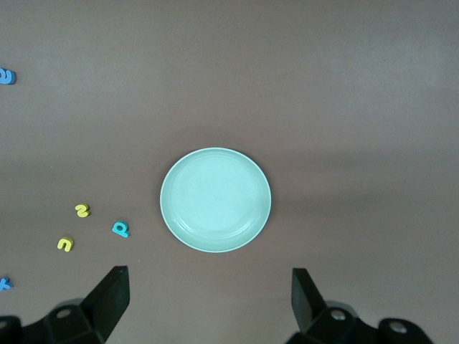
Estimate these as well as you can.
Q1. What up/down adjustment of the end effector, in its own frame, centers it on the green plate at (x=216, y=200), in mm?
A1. down: 32

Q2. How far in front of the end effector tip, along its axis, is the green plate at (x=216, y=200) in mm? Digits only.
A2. 353

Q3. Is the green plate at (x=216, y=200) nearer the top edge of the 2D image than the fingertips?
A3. yes

